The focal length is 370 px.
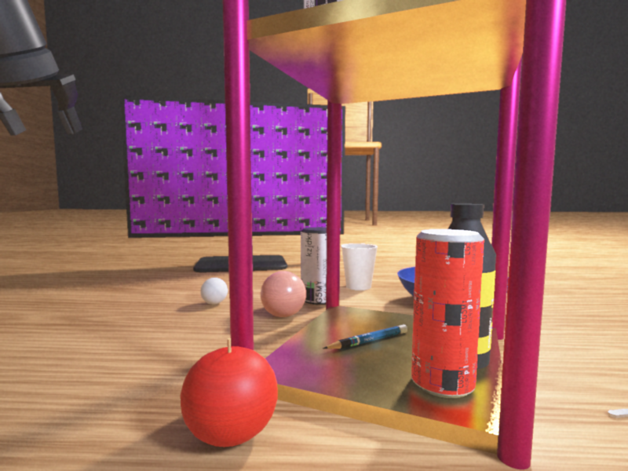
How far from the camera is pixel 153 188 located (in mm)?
878

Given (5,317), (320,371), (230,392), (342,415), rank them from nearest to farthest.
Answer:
(230,392), (342,415), (320,371), (5,317)

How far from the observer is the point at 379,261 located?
39.29 inches

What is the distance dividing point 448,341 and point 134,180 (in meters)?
0.809

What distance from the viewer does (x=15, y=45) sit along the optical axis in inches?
13.44

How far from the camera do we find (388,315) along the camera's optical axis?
506 millimetres

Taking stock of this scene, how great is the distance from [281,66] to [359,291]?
43.6 cm

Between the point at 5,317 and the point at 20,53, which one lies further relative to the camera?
the point at 5,317

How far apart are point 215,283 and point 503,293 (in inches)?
16.21

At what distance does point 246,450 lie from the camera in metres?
0.262

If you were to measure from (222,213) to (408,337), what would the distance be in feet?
2.005

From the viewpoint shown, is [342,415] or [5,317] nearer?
[342,415]

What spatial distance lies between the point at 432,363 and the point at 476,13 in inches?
10.32

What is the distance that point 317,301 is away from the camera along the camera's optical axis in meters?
0.599

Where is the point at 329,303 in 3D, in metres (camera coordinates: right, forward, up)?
(0.023, 0.546, -0.100)

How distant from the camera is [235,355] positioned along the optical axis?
0.879 feet

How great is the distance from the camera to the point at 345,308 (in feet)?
1.759

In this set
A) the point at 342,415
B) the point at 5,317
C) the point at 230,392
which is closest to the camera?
the point at 230,392

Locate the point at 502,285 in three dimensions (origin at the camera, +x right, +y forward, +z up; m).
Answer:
(0.230, 0.454, -0.061)

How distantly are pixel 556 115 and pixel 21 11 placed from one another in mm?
451

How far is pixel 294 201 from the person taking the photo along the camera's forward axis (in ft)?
3.086

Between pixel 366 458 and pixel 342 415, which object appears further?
pixel 342 415

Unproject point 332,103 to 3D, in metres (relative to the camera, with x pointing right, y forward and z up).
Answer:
(0.026, 0.513, 0.183)
